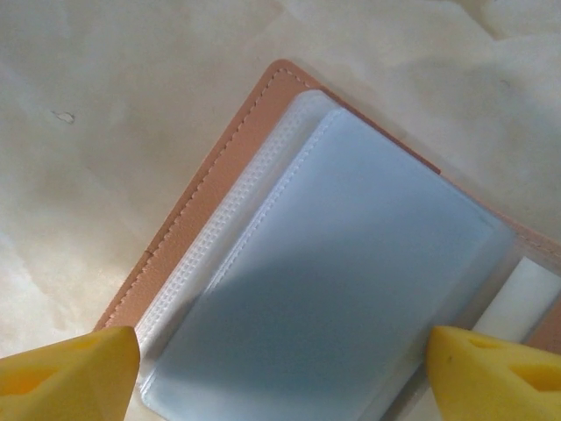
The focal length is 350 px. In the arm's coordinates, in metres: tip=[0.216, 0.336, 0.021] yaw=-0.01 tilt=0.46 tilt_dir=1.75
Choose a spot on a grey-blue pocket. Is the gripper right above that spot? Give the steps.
Grey-blue pocket: at (333, 281)
Where the gripper would land: (282, 344)
Gap right in the image ~ 0.013 m
Gap up in the image ~ 0.017 m
Image right, in the arm's axes = (cos(yaw), sin(yaw)) = (cos(-0.01), sin(-0.01)) = (1.000, -0.010)
Image up, in the arm's axes = (-sin(yaw), cos(yaw)) = (0.010, 1.000)
Move = gap right * image right + gap up * image up = 0.013 * (1.000, -0.010) + 0.017 * (0.010, 1.000) = (0.013, 0.017) m
Goal = tip + move = (0.216, 0.336) + (0.013, 0.017) = (0.229, 0.353) m
Length of the move = sqrt(0.013**2 + 0.017**2) = 0.021 m
Lined up (within 0.02 m)? 0.021 >= 0.02, so no
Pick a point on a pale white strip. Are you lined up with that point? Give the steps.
Pale white strip: at (524, 303)
Where the gripper would land: (282, 344)
Gap right in the image ~ 0.071 m
Gap up in the image ~ 0.009 m
Image right, in the arm's axes = (cos(yaw), sin(yaw)) = (cos(-0.01), sin(-0.01)) = (1.000, -0.010)
Image up, in the arm's axes = (-sin(yaw), cos(yaw)) = (0.010, 1.000)
Move = gap right * image right + gap up * image up = 0.071 * (1.000, -0.010) + 0.009 * (0.010, 1.000) = (0.071, 0.008) m
Goal = tip + move = (0.216, 0.336) + (0.071, 0.008) = (0.287, 0.344) m
Length of the move = sqrt(0.071**2 + 0.008**2) = 0.071 m
Lined up (within 0.02 m)? 0.071 >= 0.02, so no
